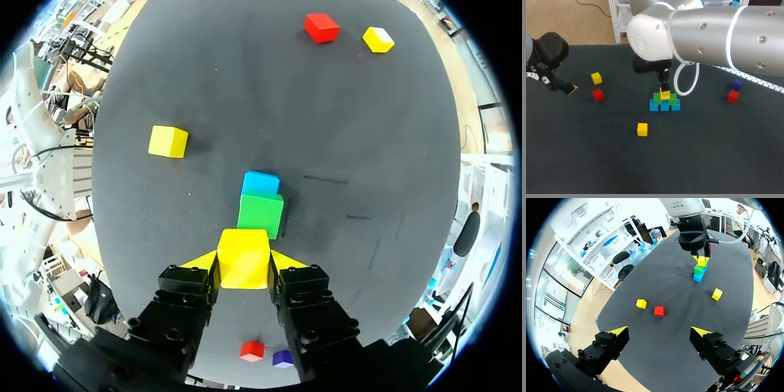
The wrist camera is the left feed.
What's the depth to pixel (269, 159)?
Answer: approximately 17.4 centimeters
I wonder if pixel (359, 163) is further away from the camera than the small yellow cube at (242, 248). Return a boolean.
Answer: true
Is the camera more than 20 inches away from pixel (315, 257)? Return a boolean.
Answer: false
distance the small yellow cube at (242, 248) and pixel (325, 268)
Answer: approximately 14.5 centimeters
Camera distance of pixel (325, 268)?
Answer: approximately 18.1 centimeters
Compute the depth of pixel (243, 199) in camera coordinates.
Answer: approximately 12.2 centimeters
